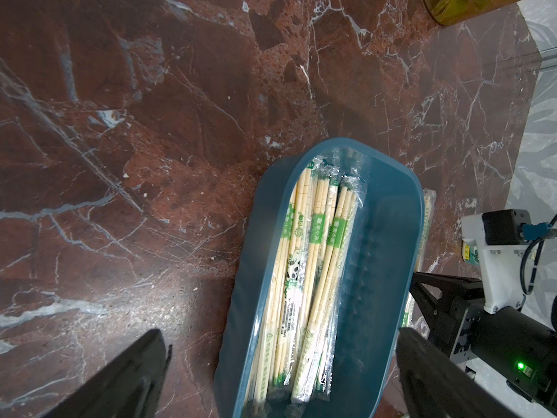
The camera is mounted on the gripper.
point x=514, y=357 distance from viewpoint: 20.0 centimeters
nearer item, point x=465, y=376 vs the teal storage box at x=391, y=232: point x=465, y=376
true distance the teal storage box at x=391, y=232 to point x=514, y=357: 13.6 centimeters
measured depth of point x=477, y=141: 40.6 centimeters
